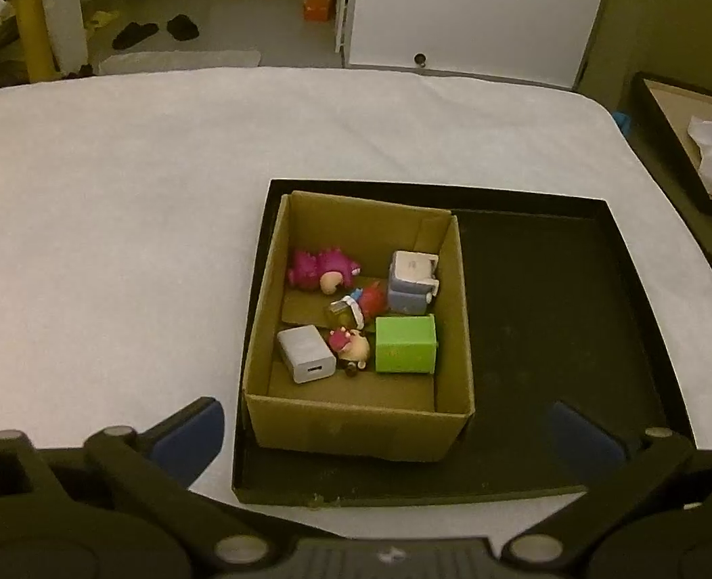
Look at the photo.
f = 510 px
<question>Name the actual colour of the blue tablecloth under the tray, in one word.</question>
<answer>White</answer>
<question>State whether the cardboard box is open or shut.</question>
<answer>Open at the top</answer>
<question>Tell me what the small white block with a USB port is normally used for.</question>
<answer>It is normally used for charging devices from a wall socket.</answer>
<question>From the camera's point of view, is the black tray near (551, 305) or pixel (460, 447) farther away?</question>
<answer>black tray near (551, 305)</answer>
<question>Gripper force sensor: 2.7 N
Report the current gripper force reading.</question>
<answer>The gripper force sensor reads 2.7 N.</answer>
